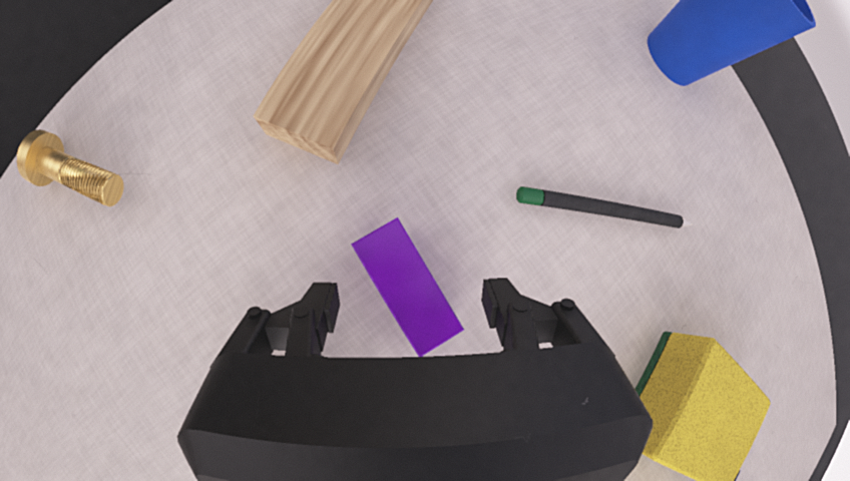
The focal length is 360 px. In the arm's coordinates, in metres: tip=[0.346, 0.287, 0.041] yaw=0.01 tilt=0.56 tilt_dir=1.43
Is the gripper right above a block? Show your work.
Block: at (407, 287)
Where the gripper would land: (408, 291)
Gap right in the image ≈ -0.001 m
Gap up in the image ≈ 0.001 m
Image right, in the arm's axes = (cos(yaw), sin(yaw)) = (cos(0.01), sin(0.01)) = (1.000, 0.010)
Image up, in the arm's axes = (-sin(yaw), cos(yaw)) = (-0.010, 1.000)
Move = gap right · image right + gap up · image up = -0.001 · (1.000, 0.010) + 0.001 · (-0.010, 1.000) = (-0.001, 0.001) m
New position = tip + move = (0.346, 0.287) + (-0.001, 0.001) = (0.345, 0.288) m
Distance to move = √((-0.001)² + 0.001²) = 0.001 m
Lined up (within 0.02 m)? 0.001 < 0.02, so yes
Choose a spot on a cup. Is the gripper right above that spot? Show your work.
Cup: at (722, 34)
Where the gripper would land: (408, 291)
Gap right in the image ≈ 0.172 m
Gap up in the image ≈ 0.129 m
Image right, in the arm's axes = (cos(yaw), sin(yaw)) = (cos(0.01), sin(0.01)) = (1.000, 0.010)
Image up, in the arm's axes = (-sin(yaw), cos(yaw)) = (-0.010, 1.000)
Move = gap right · image right + gap up · image up = 0.172 · (1.000, 0.010) + 0.129 · (-0.010, 1.000) = (0.171, 0.131) m
New position = tip + move = (0.346, 0.287) + (0.171, 0.131) = (0.517, 0.418) m
Distance to move = √(0.171² + 0.131²) = 0.215 m
Lined up (within 0.02 m)? 0.215 ≥ 0.02, so no
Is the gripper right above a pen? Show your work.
Pen: at (597, 206)
Where the gripper would land: (408, 291)
Gap right in the image ≈ 0.093 m
Gap up in the image ≈ 0.035 m
Image right, in the arm's axes = (cos(yaw), sin(yaw)) = (cos(0.01), sin(0.01)) = (1.000, 0.010)
Image up, in the arm's axes = (-sin(yaw), cos(yaw)) = (-0.010, 1.000)
Move = gap right · image right + gap up · image up = 0.093 · (1.000, 0.010) + 0.035 · (-0.010, 1.000) = (0.093, 0.036) m
New position = tip + move = (0.346, 0.287) + (0.093, 0.036) = (0.439, 0.323) m
Distance to move = √(0.093² + 0.036²) = 0.100 m
Lined up (within 0.02 m)? 0.100 ≥ 0.02, so no
